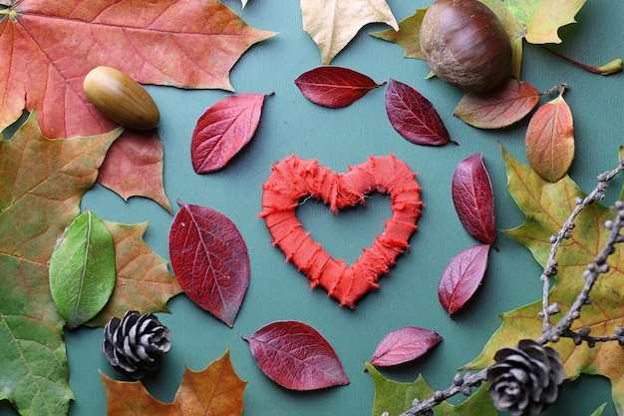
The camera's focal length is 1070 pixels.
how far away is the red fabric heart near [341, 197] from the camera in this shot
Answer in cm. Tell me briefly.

Maybe 35.0 cm.

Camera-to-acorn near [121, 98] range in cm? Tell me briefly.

Approximately 34.2 cm.

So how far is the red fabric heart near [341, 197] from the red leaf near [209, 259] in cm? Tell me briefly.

Straight line: 4.7 cm.

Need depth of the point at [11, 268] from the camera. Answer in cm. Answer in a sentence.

I'd estimate 34.2 cm.

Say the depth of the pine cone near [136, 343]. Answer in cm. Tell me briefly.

Somewhere near 33.1 cm.

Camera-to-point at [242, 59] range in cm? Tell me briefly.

About 35.6 cm.

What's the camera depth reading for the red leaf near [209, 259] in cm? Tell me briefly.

Roughly 34.7 cm.

